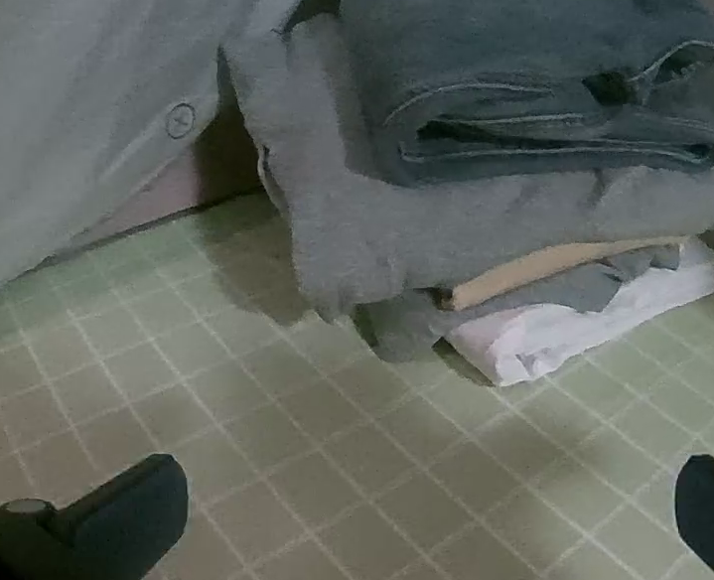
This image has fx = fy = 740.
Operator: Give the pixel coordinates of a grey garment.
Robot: column 512, row 211
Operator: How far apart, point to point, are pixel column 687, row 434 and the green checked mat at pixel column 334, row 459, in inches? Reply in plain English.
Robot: ~8.6 in
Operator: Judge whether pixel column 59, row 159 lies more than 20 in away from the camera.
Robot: No.
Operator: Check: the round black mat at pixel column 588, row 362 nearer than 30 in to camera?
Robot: I don't see the round black mat anywhere in the frame.
